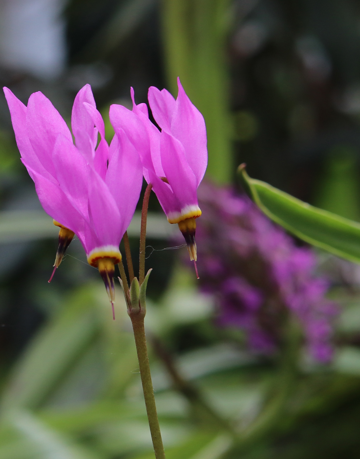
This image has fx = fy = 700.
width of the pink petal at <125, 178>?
0.8 centimetres.

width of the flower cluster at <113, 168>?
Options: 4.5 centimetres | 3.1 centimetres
4.5 centimetres

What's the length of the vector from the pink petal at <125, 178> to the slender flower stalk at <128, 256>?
1.7 centimetres.

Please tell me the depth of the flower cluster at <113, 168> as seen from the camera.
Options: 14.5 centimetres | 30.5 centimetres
14.5 centimetres

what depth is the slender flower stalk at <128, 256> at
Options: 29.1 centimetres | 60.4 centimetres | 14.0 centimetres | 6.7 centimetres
14.0 centimetres

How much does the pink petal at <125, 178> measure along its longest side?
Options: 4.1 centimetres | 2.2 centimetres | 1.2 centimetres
2.2 centimetres

